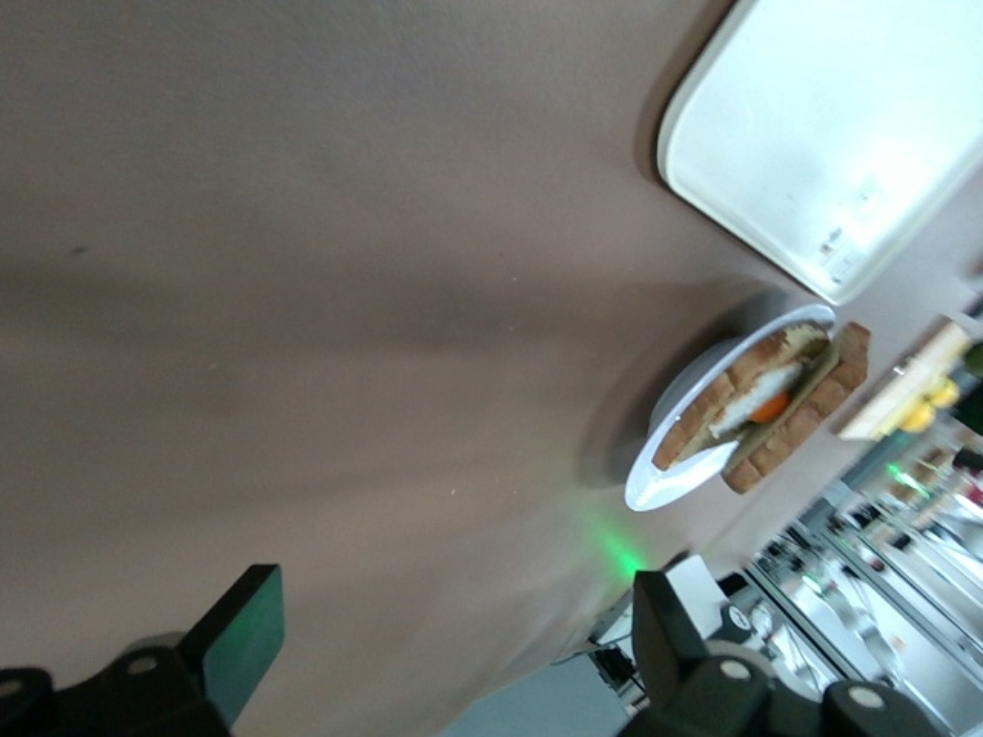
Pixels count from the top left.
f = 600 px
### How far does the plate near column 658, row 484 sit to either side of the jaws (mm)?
right: 144

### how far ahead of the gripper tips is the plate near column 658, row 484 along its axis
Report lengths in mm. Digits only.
327

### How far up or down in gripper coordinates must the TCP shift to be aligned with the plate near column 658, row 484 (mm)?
down: 58

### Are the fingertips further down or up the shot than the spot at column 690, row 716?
up

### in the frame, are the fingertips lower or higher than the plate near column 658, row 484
lower

